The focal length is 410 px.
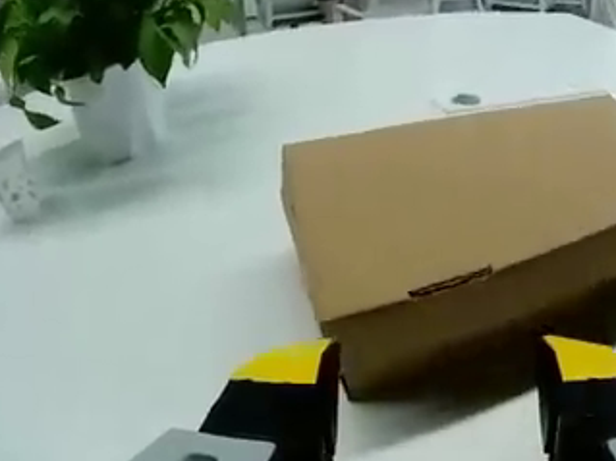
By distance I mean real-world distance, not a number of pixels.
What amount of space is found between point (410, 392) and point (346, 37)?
2.599 feet

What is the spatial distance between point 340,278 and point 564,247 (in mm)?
109

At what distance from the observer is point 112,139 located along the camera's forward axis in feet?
1.604

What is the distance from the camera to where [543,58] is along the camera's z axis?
617mm

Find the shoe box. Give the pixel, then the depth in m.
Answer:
(501, 222), 0.188 m

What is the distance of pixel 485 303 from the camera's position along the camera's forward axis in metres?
0.183

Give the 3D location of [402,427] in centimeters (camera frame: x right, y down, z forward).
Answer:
(4.5, 11.3, 21.0)

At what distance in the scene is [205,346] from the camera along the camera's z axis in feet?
0.913

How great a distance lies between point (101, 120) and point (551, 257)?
50.7 centimetres

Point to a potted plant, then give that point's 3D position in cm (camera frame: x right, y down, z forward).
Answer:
[103, 24], at (-23.8, -19.6, 35.9)

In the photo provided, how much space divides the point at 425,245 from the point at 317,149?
4.43 inches

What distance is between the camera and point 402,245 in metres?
0.192

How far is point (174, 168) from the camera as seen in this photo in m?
0.473

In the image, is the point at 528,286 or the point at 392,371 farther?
the point at 392,371

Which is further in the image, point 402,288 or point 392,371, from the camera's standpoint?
point 392,371

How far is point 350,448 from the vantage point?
0.207m

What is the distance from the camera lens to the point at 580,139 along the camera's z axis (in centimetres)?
22.8

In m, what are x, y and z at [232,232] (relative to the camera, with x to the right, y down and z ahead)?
(-0.069, 0.003, 0.369)

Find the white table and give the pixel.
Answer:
(99,323)

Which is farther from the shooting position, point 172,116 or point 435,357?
point 172,116
